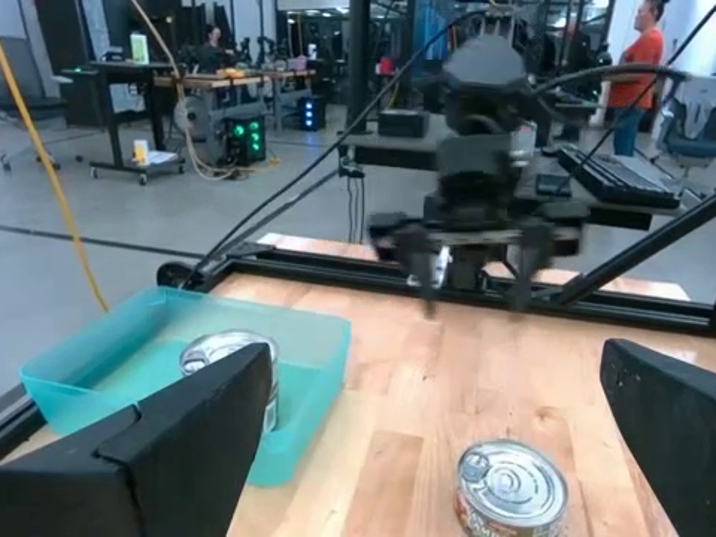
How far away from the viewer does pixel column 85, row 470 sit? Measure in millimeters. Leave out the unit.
57
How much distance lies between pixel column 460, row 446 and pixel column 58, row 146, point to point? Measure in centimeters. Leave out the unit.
582.8
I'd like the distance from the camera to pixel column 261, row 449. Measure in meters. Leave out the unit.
0.379
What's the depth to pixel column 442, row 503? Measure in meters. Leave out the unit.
0.392
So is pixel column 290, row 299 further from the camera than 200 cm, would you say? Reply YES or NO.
NO.
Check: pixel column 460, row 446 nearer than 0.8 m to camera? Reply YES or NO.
YES.
